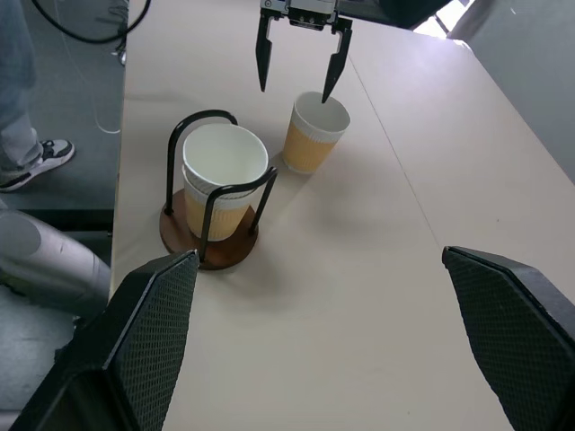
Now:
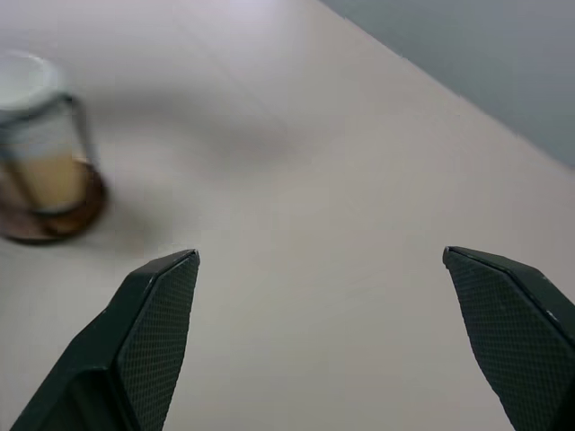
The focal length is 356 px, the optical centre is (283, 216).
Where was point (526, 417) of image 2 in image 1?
on the gripper
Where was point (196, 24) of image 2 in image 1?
[373, 85]
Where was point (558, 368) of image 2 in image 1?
on the gripper
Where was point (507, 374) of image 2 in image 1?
on the gripper
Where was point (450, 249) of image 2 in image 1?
on the gripper
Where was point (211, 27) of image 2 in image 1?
[386, 92]
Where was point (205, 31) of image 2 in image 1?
[379, 95]
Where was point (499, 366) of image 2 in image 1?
on the gripper
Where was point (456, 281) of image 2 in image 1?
on the gripper
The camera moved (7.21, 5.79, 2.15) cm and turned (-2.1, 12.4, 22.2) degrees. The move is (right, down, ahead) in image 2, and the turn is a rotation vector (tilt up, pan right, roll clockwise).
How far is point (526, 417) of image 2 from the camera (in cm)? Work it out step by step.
Same point in image 1: it moves with the camera, so can't triangulate
Depth ~ 6.8 cm
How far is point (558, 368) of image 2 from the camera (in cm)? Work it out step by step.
Same point in image 1: it moves with the camera, so can't triangulate
Depth ~ 6.4 cm
